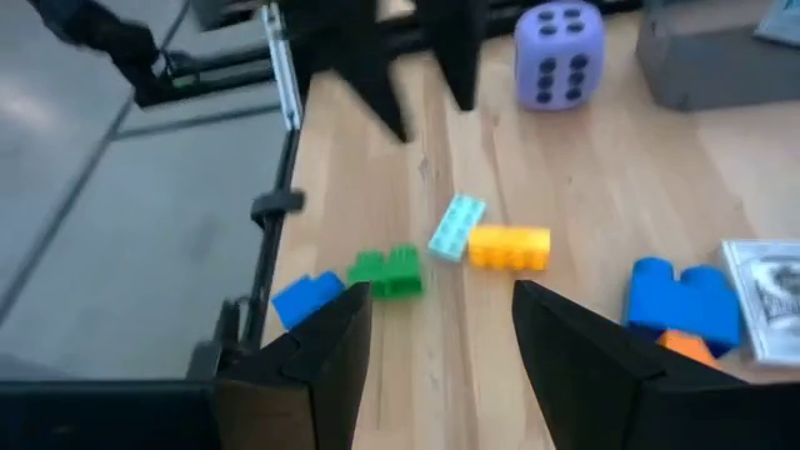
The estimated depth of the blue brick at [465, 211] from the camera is thirty-eight centimetres.
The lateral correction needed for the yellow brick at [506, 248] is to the right.
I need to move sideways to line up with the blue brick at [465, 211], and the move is five centimetres right.
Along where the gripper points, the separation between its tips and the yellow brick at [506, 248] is twenty centimetres.
